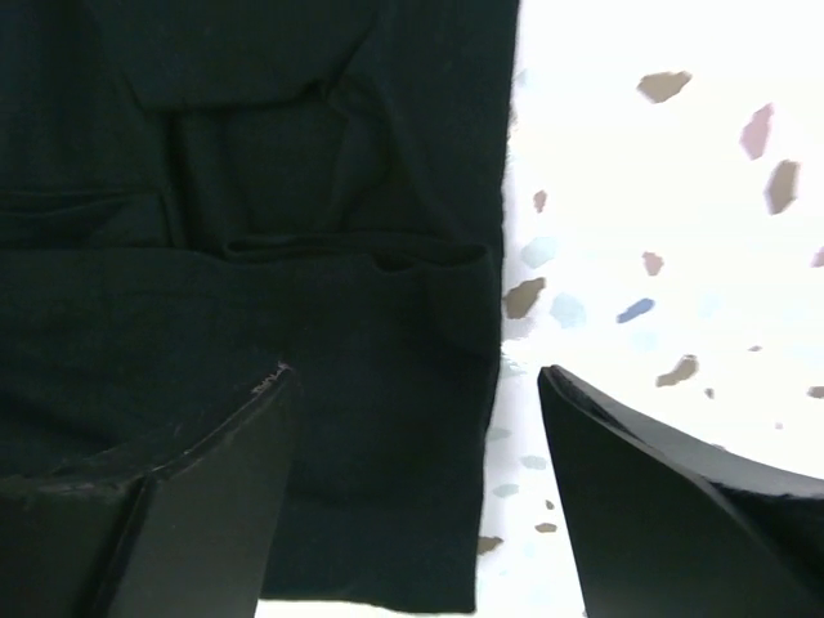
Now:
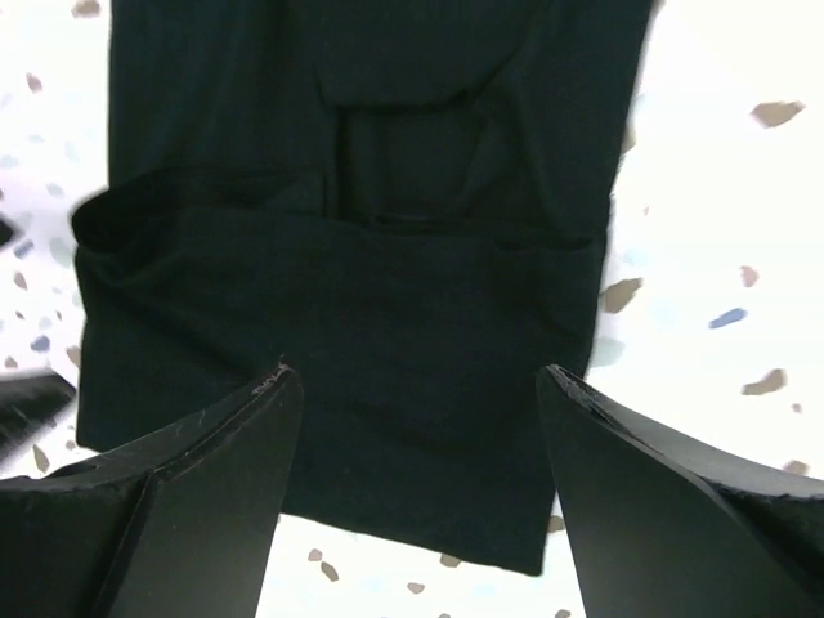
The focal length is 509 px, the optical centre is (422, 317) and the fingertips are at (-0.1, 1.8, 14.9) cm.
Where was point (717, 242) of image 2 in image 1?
[618, 230]
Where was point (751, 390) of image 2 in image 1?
[665, 381]
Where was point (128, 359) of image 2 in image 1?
out of view
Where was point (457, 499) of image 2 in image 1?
[374, 548]
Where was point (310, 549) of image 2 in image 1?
out of view
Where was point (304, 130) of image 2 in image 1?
[123, 142]
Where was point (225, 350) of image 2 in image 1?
[74, 420]
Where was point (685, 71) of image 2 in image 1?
[566, 42]
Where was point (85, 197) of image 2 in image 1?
out of view
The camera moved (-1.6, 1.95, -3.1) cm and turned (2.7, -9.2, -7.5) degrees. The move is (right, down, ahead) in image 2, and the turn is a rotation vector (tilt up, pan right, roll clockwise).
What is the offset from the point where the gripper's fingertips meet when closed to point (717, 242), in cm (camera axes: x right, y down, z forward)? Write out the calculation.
Match in image 1: (618, 230)
Lens distortion: small
Corrected for the turn = (618, 230) rotated by (-2.7, 9.2, 7.5) degrees = (726, 282)
Parallax in y = 282 - 242 = 40 px
Pixels from centre = 282 - 317 = -35 px
Depth = (focal length × move down - pixels from centre × move ahead) / parallax = (509 × 1.95 - (-35) × (-3.1)) / 40 = (992.55 - 108.5) / 40 = 884.05 / 40 = 22.1 cm
Right of the camera ≈ 13.0 cm
Down from the camera ≈ -3.3 cm
From the fingertips = (right, down, depth) - fingertips = (13.0, -3.3, 22.1) - (-0.1, 1.8, 14.9) = (13.1, -5.1, 7.2) cm
Between the fingers? no
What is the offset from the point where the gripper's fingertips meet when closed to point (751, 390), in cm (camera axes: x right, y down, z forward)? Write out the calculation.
Match in image 1: (665, 381)
Lens distortion: small
Corrected for the turn = (665, 381) rotated by (-2.7, 9.2, 7.5) degrees = (764, 453)
Parallax in y = 453 - 390 = 63 px
Pixels from centre = 453 - 317 = 136 px
Depth = (focal length × move down - pixels from centre × move ahead) / parallax = (509 × 1.95 - 136 × (-3.1)) / 63 = (992.55 - (-421.6)) / 63 = 1414.15 / 63 = 22.4 cm
Right of the camera ≈ 14.7 cm
Down from the camera ≈ 3.3 cm
From the fingertips = (right, down, depth) - fingertips = (14.7, 3.3, 22.4) - (-0.1, 1.8, 14.9) = (14.8, 1.5, 7.5) cm
Between the fingers? no
